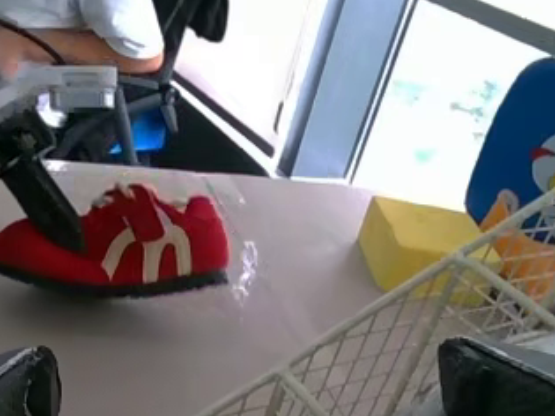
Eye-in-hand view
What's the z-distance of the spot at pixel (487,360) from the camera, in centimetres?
9.6 cm
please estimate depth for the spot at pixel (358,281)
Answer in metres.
0.620 m
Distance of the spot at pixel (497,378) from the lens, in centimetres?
9.2 cm
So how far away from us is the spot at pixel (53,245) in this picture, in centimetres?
44.6 cm
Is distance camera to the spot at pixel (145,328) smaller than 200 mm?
no
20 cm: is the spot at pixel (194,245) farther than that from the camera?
yes
